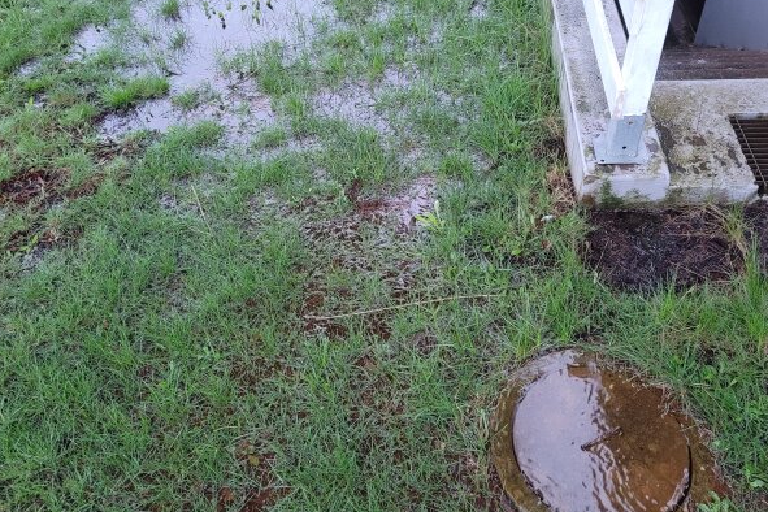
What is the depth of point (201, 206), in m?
3.08
